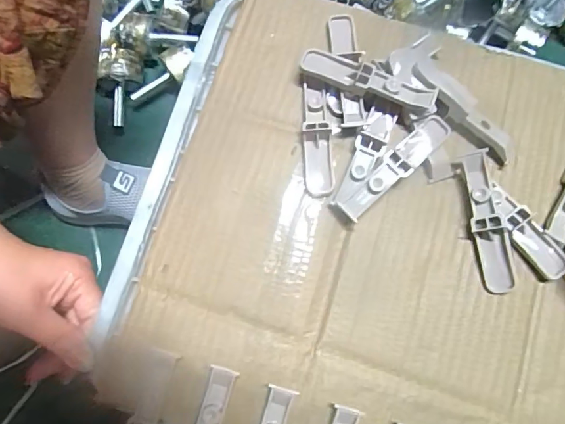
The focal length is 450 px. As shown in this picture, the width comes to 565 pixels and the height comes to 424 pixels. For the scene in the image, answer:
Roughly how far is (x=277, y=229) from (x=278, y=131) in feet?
0.251

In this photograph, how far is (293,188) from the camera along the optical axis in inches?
12.95

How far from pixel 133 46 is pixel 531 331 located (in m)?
0.598

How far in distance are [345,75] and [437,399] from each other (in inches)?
9.27

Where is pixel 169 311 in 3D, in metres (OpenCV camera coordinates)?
(-0.079, 0.070, 0.313)

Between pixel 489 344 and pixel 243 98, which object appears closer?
pixel 489 344

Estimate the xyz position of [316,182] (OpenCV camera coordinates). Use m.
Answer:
(0.025, -0.022, 0.329)

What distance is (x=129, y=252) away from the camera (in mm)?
336

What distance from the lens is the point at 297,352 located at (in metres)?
0.308

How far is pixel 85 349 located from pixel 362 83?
0.271m

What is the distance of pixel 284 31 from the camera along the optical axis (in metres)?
0.359

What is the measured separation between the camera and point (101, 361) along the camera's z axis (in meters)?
0.310

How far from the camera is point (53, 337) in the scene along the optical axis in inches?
12.05

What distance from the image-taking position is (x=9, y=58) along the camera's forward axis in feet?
0.967

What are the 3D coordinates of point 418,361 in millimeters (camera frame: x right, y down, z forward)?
(93, 102, 308)

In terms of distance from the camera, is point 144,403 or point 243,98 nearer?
point 144,403

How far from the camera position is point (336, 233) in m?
0.326

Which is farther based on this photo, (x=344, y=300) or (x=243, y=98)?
(x=243, y=98)

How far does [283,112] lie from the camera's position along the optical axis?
34.5 cm

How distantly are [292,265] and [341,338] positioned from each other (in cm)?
6.0

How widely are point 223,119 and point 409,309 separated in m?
0.196
